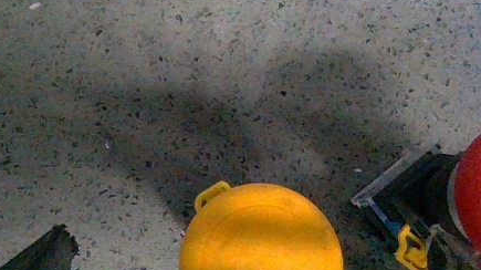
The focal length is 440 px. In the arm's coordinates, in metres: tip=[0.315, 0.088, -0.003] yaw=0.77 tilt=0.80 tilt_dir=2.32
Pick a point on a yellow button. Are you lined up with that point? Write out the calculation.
Yellow button: at (262, 266)
Spot straight below the gripper: (244, 243)
Offset right in the picture: about 0.004 m
Offset up in the picture: about -0.005 m
Picture right, in the arm's axes = (cos(yaw), sin(yaw)) = (cos(0.77), sin(0.77)) = (0.718, 0.696)
Picture up, in the arm's axes = (-sin(yaw), cos(yaw)) = (-0.696, 0.718)
Move = offset right * picture right + offset up * picture up = 0.004 * (0.718, 0.696) + (-0.005) * (-0.696, 0.718) = (0.006, -0.001) m
Goal = tip + move = (0.315, 0.088) + (0.006, -0.001) = (0.321, 0.087) m
Length of the move = sqrt(0.006^2 + (-0.001)^2) = 0.006 m
Lined up (within 0.02 m)? 0.006 < 0.02, so yes
